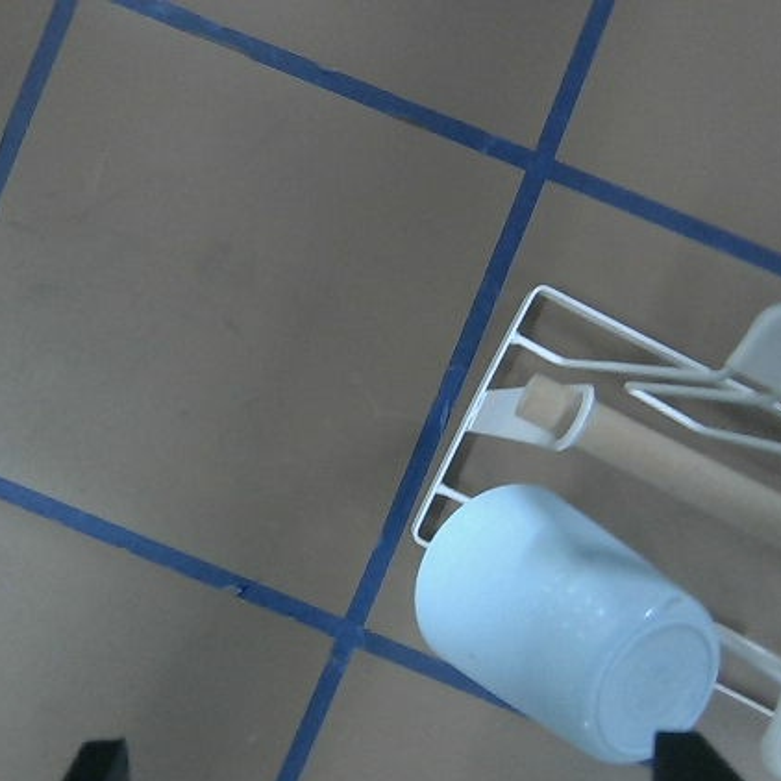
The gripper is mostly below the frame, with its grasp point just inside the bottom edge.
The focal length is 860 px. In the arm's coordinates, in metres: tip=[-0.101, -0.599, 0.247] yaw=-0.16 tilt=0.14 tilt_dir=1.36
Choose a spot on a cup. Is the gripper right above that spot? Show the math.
Cup: at (546, 609)
Going straight down, the gripper lands at: (349, 587)
Error right in the picture ≈ 0.059 m
Error up in the picture ≈ 0.009 m, ignoring height (the point only appears below the landing spot because of the viewpoint)
Picture right, in the arm's axes = (cos(yaw), sin(yaw)) = (cos(-0.16), sin(-0.16)) = (0.987, -0.159)
Picture up, in the arm's axes = (-sin(yaw), cos(yaw)) = (0.159, 0.987)
Move = error right × picture right + error up × picture up = 0.059 × (0.987, -0.159) + 0.009 × (0.159, 0.987) = (0.060, 0.000) m
Goal = tip + move = (-0.101, -0.599) + (0.060, 0.000) = (-0.041, -0.599) m
Distance to move = √(0.060² + 0.000²) = 0.060 m
Lined up (within 0.02 m)? 0.060 ≥ 0.02, so no
